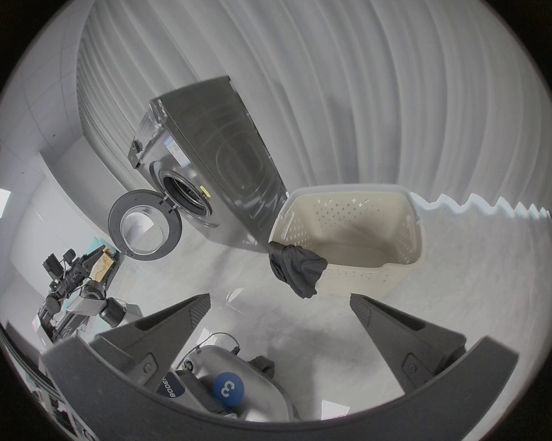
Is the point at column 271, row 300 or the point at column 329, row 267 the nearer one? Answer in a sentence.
Comparing the point at column 271, row 300 and the point at column 329, row 267, the smaller distance from the camera belongs to the point at column 329, row 267.
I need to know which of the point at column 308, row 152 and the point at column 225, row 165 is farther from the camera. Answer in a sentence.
Of the point at column 308, row 152 and the point at column 225, row 165, the camera is farther from the point at column 308, row 152.
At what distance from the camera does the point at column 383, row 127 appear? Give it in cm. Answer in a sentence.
The z-distance from the camera to the point at column 383, row 127 is 45.5 cm.
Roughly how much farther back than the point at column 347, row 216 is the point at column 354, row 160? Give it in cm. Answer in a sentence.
In this image, the point at column 354, row 160 is behind the point at column 347, row 216 by roughly 10.3 cm.
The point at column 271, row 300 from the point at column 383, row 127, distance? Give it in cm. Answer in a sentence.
As the crow flies, the point at column 271, row 300 to the point at column 383, row 127 is 89.9 cm.
